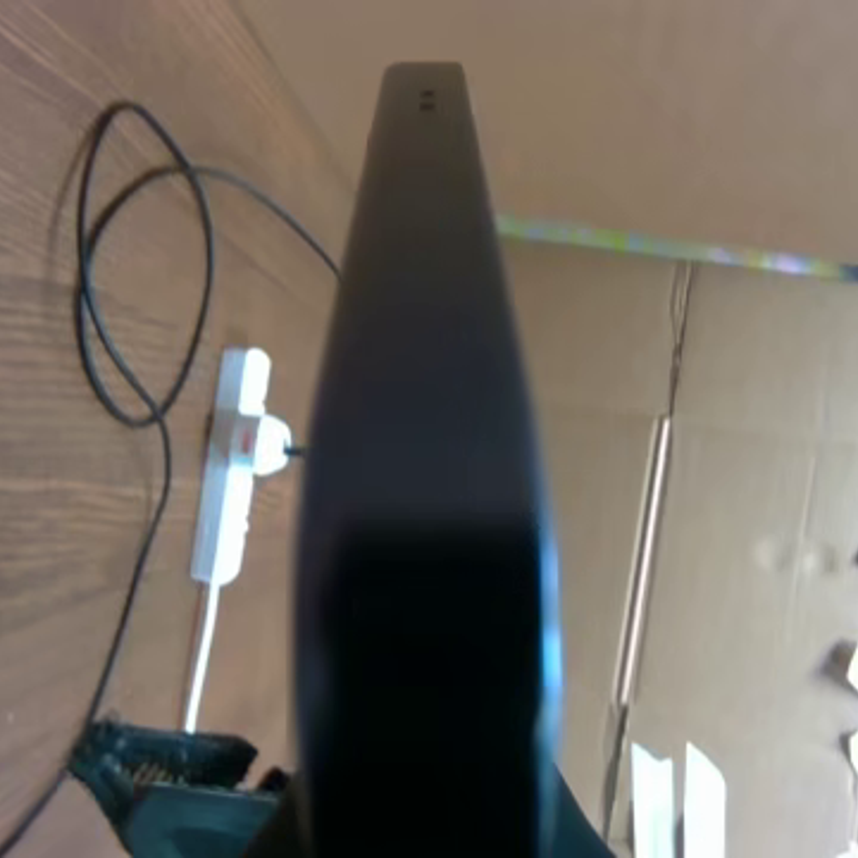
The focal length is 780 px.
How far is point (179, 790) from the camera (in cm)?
25.3
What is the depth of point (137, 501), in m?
0.561
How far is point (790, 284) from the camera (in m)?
1.023
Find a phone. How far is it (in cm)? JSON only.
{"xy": [420, 430], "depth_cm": 5.7}
